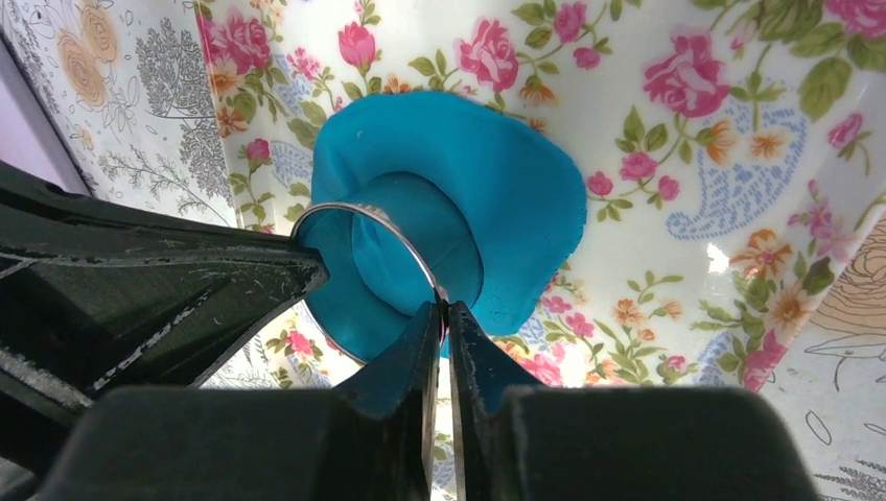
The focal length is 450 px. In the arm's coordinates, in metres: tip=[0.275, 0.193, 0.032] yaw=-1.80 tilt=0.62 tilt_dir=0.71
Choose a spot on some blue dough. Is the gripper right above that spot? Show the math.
Blue dough: pixel (422, 156)
Going straight down, the gripper lands at: (468, 286)
Offset right in the image ~ -0.023 m
Offset up in the image ~ 0.042 m
Image right, in the arm's axes = (cos(yaw), sin(yaw)) = (cos(-1.80), sin(-1.80)) = (-0.227, -0.974)
Image up, in the arm's axes = (-sin(yaw), cos(yaw)) = (0.974, -0.227)
Move = offset right * image right + offset up * image up = -0.023 * (-0.227, -0.974) + 0.042 * (0.974, -0.227) = (0.046, 0.013) m
New position = tip + move = (0.275, 0.193) + (0.046, 0.013) = (0.321, 0.206) m
Length of the move = sqrt(0.046**2 + 0.013**2) = 0.048 m
Lined up (within 0.02 m)? 0.048 >= 0.02, so no
